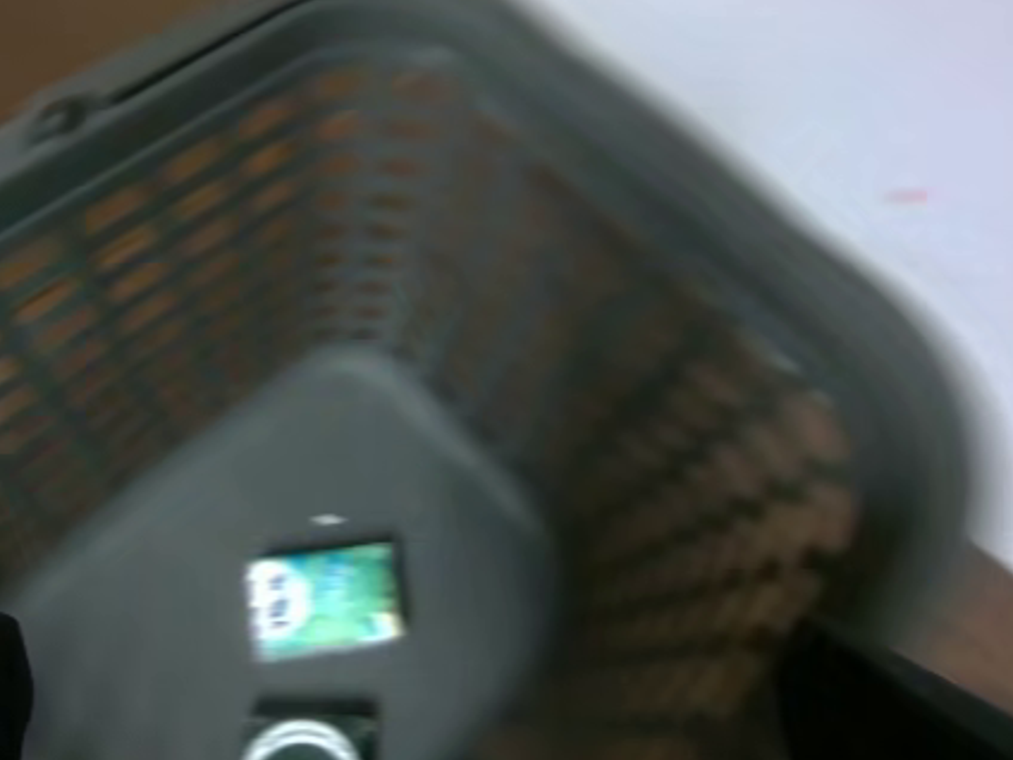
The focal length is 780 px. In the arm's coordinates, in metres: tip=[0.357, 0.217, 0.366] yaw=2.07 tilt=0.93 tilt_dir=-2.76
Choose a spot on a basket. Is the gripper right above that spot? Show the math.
Basket: pixel (340, 276)
Going straight down, the gripper lands at: (293, 749)
Error right in the image ≈ 0.007 m
Error up in the image ≈ 0.239 m
Image right, in the arm's axes = (cos(yaw), sin(yaw)) = (cos(2.07), sin(2.07)) = (-0.479, 0.878)
Image up, in the arm's axes = (-sin(yaw), cos(yaw)) = (-0.878, -0.479)
Move = error right * image right + error up * image up = 0.007 * (-0.479, 0.878) + 0.239 * (-0.878, -0.479) = (-0.213, -0.108) m
Goal = tip + move = (0.357, 0.217) + (-0.213, -0.108) = (0.144, 0.109) m
Distance to move = sqrt((-0.213)^2 + (-0.108)^2) = 0.239 m
Lined up (within 0.02 m)? 0.239 >= 0.02, so no
